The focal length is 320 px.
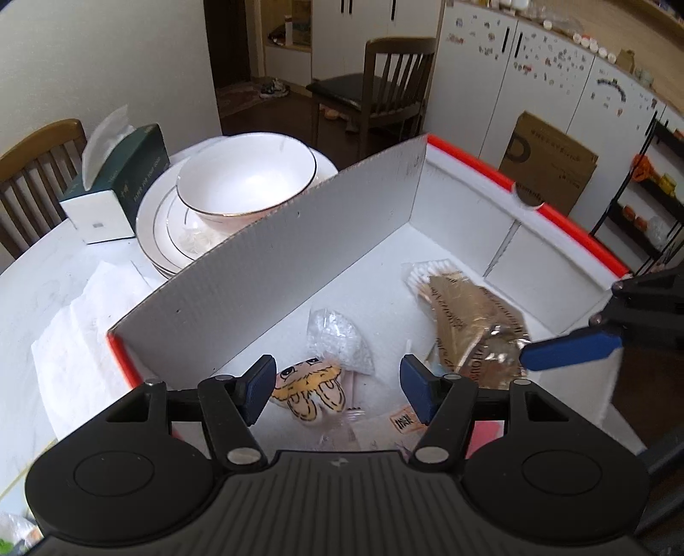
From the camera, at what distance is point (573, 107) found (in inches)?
41.15

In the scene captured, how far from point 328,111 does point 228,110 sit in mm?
800

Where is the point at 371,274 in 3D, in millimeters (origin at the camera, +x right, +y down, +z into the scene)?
(29, -9, 292)

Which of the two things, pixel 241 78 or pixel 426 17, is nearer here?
pixel 426 17

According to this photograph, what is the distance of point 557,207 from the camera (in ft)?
4.300

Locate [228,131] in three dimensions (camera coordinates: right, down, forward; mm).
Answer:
(-751, -1040, 1917)

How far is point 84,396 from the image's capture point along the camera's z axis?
0.202 metres

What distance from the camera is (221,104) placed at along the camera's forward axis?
2.149 m

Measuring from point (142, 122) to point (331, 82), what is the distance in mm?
952

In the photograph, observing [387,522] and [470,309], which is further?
[470,309]

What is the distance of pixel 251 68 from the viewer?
2395mm

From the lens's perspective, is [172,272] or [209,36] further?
[209,36]

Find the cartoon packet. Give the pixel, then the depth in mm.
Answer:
(309, 389), 184 mm

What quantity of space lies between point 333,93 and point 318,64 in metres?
1.011

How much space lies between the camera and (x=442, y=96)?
1.539 meters

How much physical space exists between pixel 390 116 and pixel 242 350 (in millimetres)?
1359

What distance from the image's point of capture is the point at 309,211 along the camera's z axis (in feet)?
0.670

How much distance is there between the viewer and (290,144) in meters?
0.267
